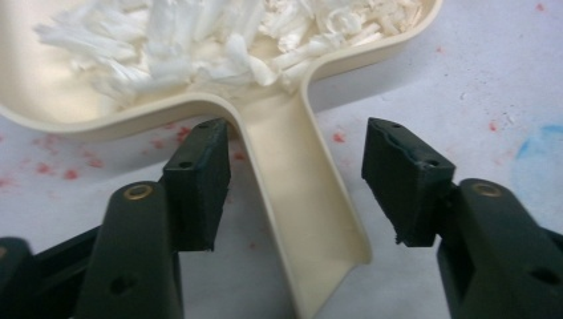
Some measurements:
farther object (the spot at (351, 282) | the spot at (445, 201)): spot at (351, 282)
the shreds at (201, 32) depth (from camera) (centimetres): 10
depth at the spot at (270, 92) (centimetres): 12
closer to viewer the spot at (460, 77) vs the spot at (365, 234): spot at (365, 234)
camera depth of the spot at (395, 291) (centimetres): 10
